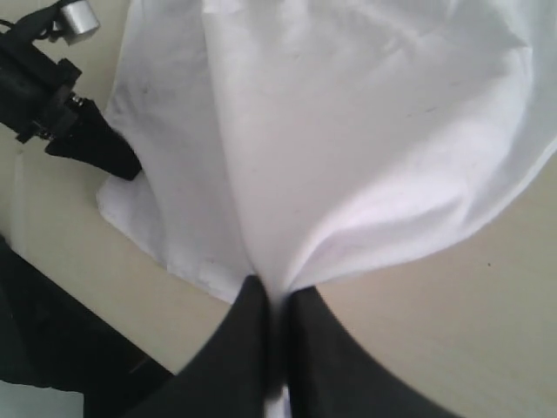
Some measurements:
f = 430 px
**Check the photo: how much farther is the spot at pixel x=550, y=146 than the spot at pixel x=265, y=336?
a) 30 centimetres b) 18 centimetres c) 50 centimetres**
b

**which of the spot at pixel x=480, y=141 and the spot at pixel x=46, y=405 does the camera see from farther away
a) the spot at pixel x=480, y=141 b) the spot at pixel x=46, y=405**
b

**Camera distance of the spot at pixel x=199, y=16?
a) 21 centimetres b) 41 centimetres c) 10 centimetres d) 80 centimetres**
b

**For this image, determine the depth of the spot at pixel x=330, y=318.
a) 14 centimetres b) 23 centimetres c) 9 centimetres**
c

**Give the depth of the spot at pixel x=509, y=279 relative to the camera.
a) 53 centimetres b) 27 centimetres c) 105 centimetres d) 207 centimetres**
b

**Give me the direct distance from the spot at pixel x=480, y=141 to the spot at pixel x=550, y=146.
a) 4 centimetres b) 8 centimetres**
a

